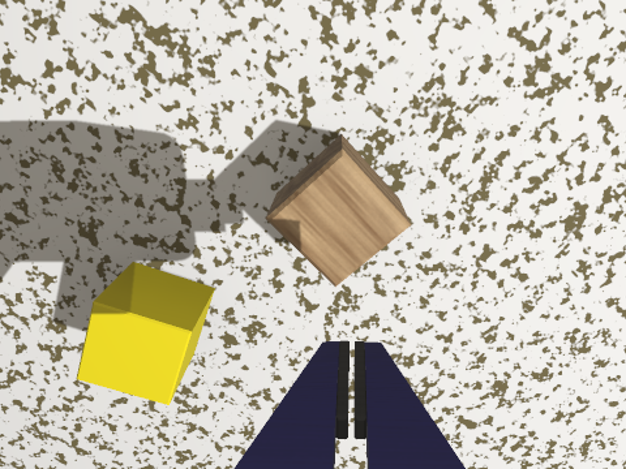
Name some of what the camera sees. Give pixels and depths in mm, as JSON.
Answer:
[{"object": "block", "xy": [338, 211], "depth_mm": 120}]

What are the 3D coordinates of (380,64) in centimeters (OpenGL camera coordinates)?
(1.9, 4.9, -13.2)

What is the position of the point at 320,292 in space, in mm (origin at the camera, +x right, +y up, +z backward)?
(3, -20, -159)

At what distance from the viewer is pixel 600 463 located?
0.180 meters

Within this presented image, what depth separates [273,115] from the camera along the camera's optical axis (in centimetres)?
13.8

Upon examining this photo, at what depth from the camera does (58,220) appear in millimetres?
154

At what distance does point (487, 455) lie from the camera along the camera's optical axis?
18.1cm

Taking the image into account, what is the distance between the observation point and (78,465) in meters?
0.191

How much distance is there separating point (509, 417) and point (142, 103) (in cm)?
16.9

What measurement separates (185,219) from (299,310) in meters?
0.049

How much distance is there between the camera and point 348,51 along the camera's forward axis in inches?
5.16

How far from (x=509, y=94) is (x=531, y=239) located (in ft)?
0.156

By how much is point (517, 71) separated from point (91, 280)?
0.150 m

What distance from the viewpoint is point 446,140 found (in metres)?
0.138

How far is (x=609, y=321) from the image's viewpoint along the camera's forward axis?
15.7 cm
